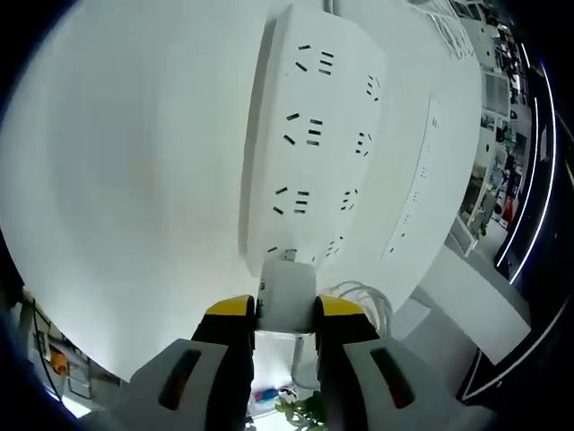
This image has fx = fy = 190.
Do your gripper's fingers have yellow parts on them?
Yes, there are yellow parts near the tips of both fingers.
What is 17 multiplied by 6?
17 multiplied by 6 is 102.
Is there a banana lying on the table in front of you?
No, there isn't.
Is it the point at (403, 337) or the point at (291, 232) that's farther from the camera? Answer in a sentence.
From the camera's viewpoint, the farther of the point at (403, 337) and the point at (291, 232) is the point at (403, 337).
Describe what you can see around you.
A white power strip with rows of sockets lies on a white tabletop, and my gripper is around a white block at one end of it. Another long white strip and some white cables are nearby. Cluttered shelves and bright strips of light show in the background.
